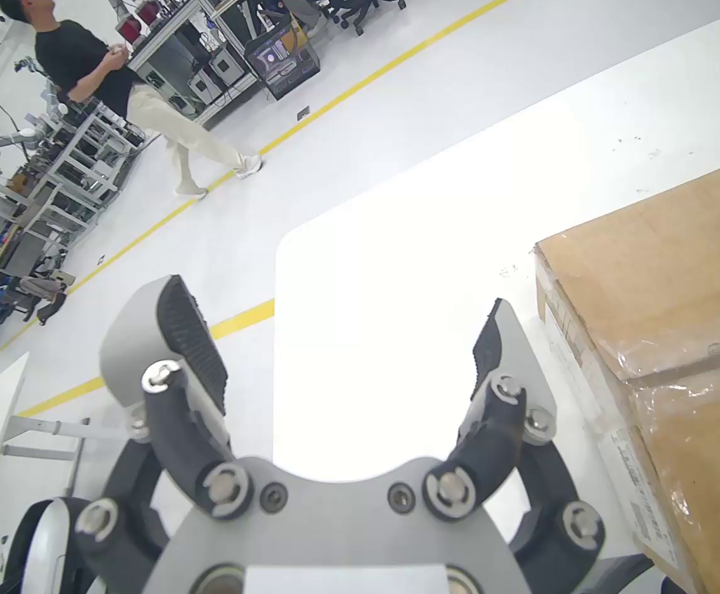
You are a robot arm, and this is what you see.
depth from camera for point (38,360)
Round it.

In this image, the depth of point (38,360) is roughly 281 centimetres.

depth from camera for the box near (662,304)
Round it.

In this image, the depth of the box near (662,304) is roughly 19 centimetres.

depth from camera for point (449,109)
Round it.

In this image, the depth of point (449,109) is roughly 148 centimetres.

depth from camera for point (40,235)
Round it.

In this image, the depth of point (40,235) is roughly 382 centimetres.

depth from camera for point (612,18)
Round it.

In this image, the depth of point (612,18) is roughly 124 centimetres.

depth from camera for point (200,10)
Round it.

In this image, the depth of point (200,10) is roughly 230 centimetres.

